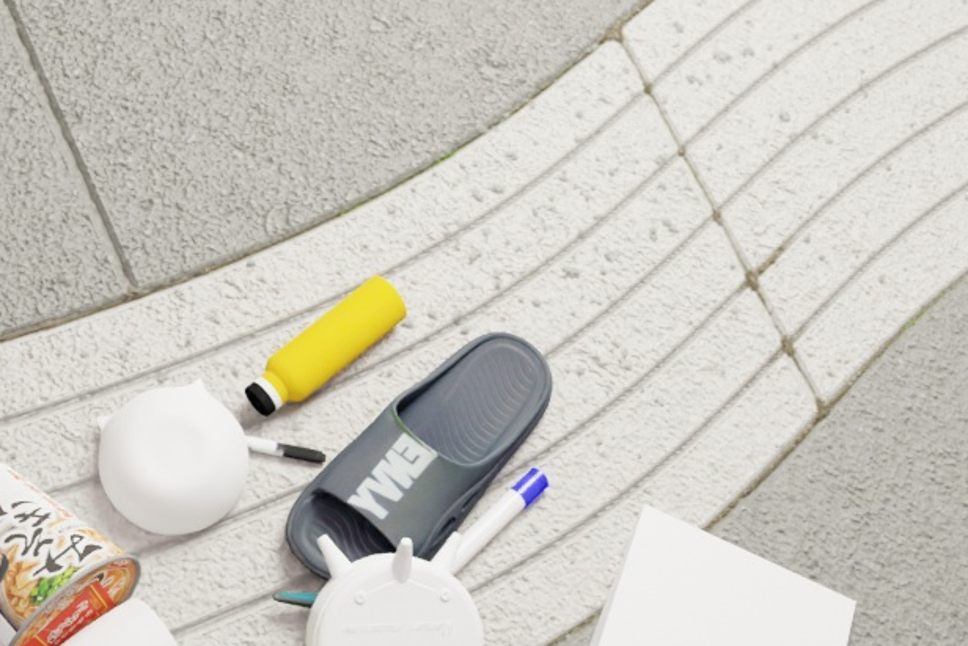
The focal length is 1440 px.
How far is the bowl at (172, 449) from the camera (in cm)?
108.5
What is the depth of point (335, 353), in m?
1.123
